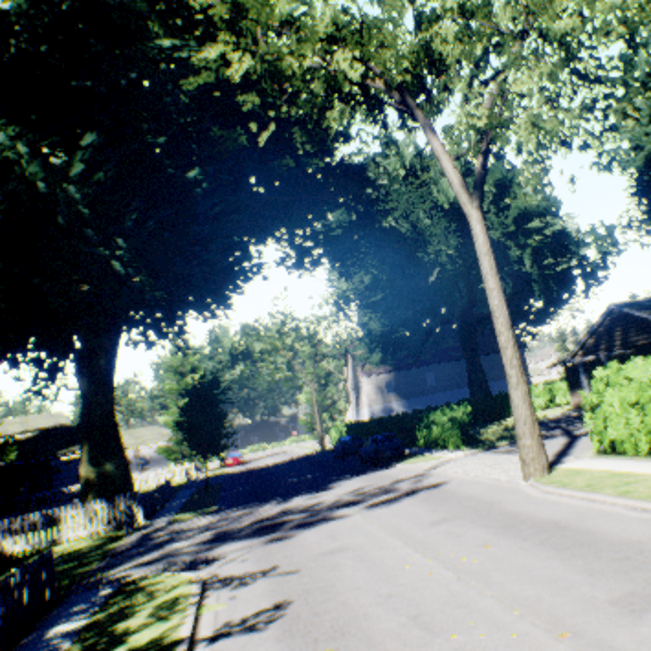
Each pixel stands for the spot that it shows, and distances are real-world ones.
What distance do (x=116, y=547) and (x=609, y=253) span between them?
4620cm

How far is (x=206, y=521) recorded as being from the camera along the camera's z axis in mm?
25801

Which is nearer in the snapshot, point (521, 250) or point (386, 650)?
point (386, 650)

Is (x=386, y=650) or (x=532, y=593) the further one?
(x=532, y=593)

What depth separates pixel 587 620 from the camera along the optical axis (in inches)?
281

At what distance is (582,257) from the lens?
5442 centimetres

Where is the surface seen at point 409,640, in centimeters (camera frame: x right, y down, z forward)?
(120, 417, 808)

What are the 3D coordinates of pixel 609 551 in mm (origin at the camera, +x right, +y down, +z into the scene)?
(4805, 3779, 9460)

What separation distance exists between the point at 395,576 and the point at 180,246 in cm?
1999

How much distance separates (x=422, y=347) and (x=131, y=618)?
4983cm

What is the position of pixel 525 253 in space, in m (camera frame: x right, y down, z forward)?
(17.42, -6.21, 48.11)

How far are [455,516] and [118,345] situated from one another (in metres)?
23.8

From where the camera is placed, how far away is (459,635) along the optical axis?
25.6 ft

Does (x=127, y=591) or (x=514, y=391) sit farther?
(x=514, y=391)

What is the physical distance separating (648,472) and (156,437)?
67.8m

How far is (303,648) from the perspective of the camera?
8912 millimetres

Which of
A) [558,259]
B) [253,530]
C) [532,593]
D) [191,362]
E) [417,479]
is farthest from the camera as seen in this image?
[191,362]

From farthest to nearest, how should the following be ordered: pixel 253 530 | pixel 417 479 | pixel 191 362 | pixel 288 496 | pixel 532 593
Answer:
1. pixel 191 362
2. pixel 288 496
3. pixel 417 479
4. pixel 253 530
5. pixel 532 593

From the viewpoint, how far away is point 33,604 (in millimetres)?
15002

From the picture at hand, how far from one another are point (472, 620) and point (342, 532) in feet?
28.7

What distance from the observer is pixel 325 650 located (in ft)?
28.2

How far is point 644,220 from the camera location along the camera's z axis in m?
42.2

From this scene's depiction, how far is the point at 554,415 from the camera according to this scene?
4254cm
